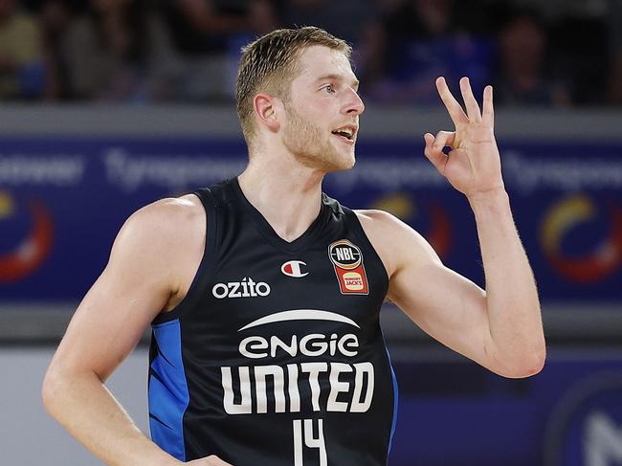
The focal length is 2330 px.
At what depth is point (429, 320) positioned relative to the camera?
7316 mm

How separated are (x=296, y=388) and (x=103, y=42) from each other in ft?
27.4

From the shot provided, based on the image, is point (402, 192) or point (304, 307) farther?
point (402, 192)

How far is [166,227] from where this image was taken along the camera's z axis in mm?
6730

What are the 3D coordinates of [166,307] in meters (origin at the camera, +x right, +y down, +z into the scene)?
(-0.42, 0.22, 6.80)

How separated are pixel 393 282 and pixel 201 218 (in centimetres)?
74

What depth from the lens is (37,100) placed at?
46.7 ft

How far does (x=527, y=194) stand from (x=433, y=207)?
0.59 meters

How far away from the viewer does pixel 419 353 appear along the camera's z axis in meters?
13.4

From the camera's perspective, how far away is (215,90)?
14805 mm

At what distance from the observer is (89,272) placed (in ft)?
44.3

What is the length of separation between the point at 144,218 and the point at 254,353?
19.8 inches

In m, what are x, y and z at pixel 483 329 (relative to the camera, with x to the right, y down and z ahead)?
(0.52, 0.29, 7.00)

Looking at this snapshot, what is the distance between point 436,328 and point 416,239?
0.31 metres

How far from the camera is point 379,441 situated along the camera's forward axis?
6961 mm

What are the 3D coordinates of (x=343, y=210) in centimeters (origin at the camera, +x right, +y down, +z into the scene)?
(10, -7, 749)

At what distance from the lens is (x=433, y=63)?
49.8 ft

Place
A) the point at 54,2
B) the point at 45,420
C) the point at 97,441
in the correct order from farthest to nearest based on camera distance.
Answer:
the point at 54,2 > the point at 45,420 > the point at 97,441

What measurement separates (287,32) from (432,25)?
8.33 m

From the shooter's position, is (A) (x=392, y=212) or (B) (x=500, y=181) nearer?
(B) (x=500, y=181)

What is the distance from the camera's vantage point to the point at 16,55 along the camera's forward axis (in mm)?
14648

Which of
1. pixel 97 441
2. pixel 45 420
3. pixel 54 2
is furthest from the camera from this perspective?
pixel 54 2
